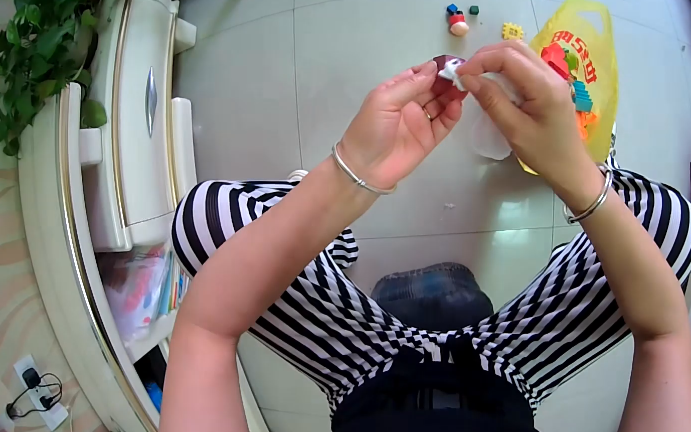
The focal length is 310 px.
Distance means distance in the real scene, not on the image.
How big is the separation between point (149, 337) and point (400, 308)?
50.6 centimetres

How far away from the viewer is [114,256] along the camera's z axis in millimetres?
611

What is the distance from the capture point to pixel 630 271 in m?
0.173

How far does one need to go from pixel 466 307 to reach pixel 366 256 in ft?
0.918

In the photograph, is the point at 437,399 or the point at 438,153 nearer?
the point at 437,399

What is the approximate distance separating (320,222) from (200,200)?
14.1 centimetres

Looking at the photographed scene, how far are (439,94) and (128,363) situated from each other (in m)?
0.650

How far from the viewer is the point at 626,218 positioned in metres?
0.171

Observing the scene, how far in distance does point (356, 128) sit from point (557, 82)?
0.157 m

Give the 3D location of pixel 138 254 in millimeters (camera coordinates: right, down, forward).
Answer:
(-489, 82, 599)

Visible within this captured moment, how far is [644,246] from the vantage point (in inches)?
6.43

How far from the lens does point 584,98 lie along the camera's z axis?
456mm

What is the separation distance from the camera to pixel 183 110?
0.648m

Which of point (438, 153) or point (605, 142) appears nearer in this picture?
point (605, 142)

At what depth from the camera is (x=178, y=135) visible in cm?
65.3

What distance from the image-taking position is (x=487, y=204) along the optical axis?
0.675 metres

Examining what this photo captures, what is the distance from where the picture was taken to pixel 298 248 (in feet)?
0.846

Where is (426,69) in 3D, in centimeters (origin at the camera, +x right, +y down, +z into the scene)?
(6.3, -12.0, 22.6)

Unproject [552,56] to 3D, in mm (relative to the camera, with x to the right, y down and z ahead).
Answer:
(366, -302, 413)

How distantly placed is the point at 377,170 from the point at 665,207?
0.334 metres
